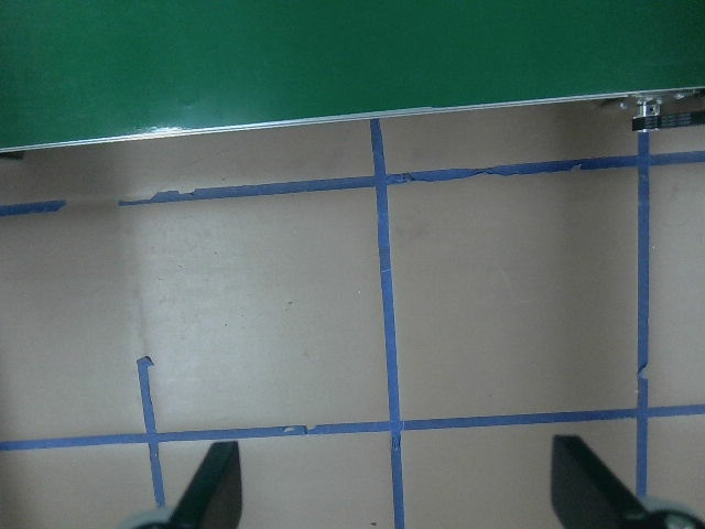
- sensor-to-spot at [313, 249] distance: 484 millimeters
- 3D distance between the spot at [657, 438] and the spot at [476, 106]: 370 millimeters
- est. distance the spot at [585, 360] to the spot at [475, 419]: 120 millimeters
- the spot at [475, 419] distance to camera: 501 millimeters
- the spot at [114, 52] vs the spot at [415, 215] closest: The spot at [114, 52]
